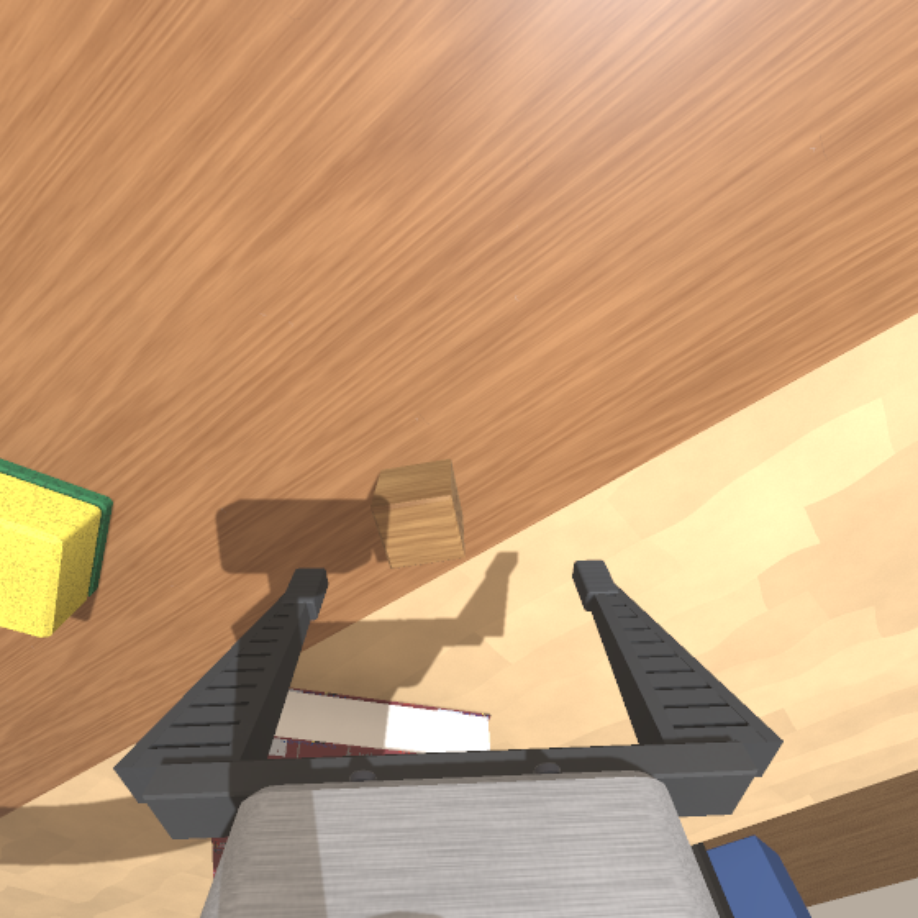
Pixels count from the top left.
Q1. fingertips to the spot at pixel column 492, row 190, full move in tool frame pls
Report lengths in centimetres. Number only. Count right and up and forward as positive.
A1. (1, 11, 5)

Q2. fingertips to the cube at column 418, row 513, full move in tool frame pls
Report lengths in centimetres. Number only. Count right and up and forward as positive.
A2. (-1, 1, 2)

Q3. fingertips to the spot at pixel column 777, row 269, full move in tool frame pls
Report lengths in centimetres. Number only. Count right and up and forward as positive.
A3. (11, 9, 5)

Q4. fingertips to the spot at pixel column 68, row 207, full move in tool frame pls
Report lengths in centimetres. Number only. Use signs: + is right and up and forward.
A4. (-12, 11, 5)

